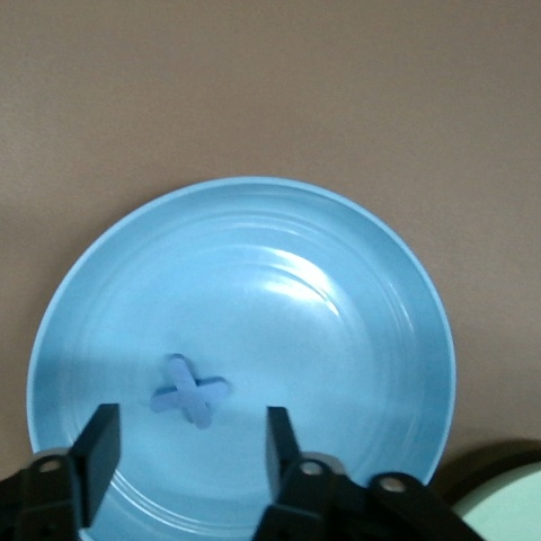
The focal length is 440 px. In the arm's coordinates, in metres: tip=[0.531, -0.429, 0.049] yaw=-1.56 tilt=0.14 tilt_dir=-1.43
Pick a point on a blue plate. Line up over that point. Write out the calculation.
Blue plate: pixel (352, 304)
Spot straight below the gripper: (185, 397)
Error right in the picture ≈ 0.083 m
Error up in the picture ≈ 0.042 m
Picture right, in the arm's axes = (cos(yaw), sin(yaw)) = (cos(-1.56), sin(-1.56)) = (0.011, -1.000)
Picture up, in the arm's axes = (-sin(yaw), cos(yaw)) = (1.000, 0.011)
Move = error right × picture right + error up × picture up = 0.083 × (0.011, -1.000) + 0.042 × (1.000, 0.011) = (0.043, -0.083) m
Goal = tip + move = (0.531, -0.429) + (0.043, -0.083) = (0.574, -0.512) m
Length of the move = √(0.043² + (-0.083)²) = 0.093 m
Already lined up (within 0.02 m)? 0.093 ≥ 0.02, so no
